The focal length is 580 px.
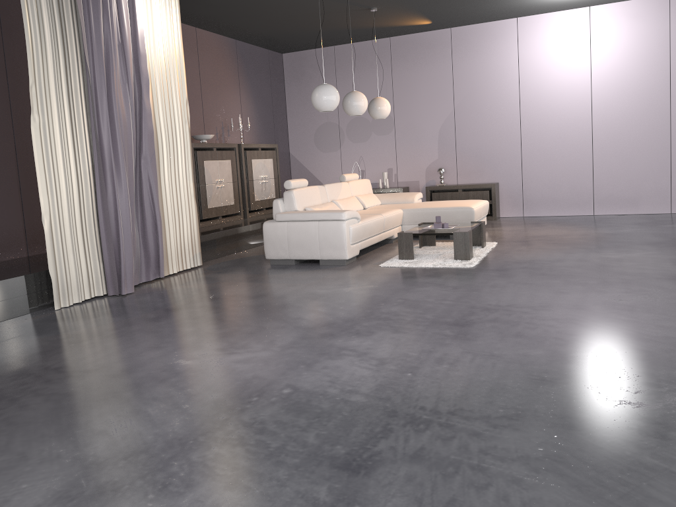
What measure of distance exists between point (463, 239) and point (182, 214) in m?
2.81

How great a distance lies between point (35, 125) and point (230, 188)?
148 inches

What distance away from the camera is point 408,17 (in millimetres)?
8305

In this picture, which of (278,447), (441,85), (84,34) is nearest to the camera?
(278,447)

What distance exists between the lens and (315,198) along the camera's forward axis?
6.54 m

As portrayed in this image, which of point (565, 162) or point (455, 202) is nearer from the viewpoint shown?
point (455, 202)

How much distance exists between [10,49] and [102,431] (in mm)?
4580

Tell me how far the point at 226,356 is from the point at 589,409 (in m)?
1.80

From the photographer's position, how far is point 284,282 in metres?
5.06

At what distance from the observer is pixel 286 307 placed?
4165 millimetres

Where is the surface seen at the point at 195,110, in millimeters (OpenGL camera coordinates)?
(-1962, 1572, -8062)

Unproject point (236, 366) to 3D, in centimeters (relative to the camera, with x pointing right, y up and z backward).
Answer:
(-52, -72, -298)

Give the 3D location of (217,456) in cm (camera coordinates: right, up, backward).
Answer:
(-42, -81, -204)

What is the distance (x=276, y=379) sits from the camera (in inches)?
108

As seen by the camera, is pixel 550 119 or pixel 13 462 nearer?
pixel 13 462

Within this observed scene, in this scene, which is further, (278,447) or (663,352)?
(663,352)

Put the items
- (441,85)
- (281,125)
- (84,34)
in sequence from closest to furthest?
1. (84,34)
2. (441,85)
3. (281,125)

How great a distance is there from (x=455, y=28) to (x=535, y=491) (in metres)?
8.45

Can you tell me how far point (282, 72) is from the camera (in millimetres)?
10360

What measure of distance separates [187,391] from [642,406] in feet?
6.22

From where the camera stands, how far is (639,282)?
13.9 feet

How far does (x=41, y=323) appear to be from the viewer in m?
4.16

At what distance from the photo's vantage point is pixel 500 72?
8.94m
